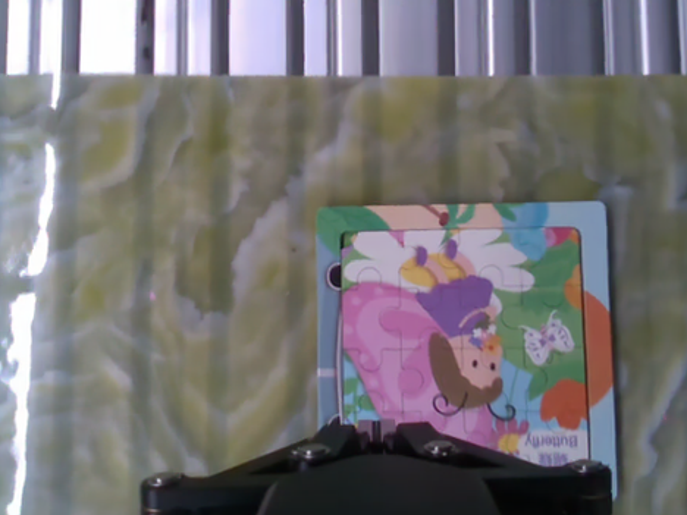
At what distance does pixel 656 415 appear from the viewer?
32.5 cm

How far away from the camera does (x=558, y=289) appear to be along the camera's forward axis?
0.326 metres

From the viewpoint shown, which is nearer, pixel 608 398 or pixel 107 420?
pixel 608 398

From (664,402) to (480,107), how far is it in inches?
6.93

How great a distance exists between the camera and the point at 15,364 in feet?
1.175

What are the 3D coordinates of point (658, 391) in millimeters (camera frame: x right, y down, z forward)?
(158, 67, 325)

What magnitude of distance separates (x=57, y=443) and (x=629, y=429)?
0.291 meters

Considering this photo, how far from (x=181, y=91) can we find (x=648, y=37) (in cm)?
24.7

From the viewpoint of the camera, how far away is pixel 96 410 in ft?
1.158

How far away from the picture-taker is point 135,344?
0.352m

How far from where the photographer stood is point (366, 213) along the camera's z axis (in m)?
0.339

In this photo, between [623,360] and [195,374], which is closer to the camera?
[623,360]

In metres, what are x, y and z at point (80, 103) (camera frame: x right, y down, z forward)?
(-0.139, -0.082, 0.361)

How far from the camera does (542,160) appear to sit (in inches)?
13.22

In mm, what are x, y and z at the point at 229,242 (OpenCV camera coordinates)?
(-59, -8, 350)

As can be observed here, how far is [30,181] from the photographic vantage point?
362 mm

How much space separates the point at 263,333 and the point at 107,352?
0.266 ft

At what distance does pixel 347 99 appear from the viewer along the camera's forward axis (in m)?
0.348

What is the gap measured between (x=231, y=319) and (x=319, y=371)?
0.053m

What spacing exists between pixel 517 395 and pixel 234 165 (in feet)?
0.614

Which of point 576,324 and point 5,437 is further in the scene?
point 5,437
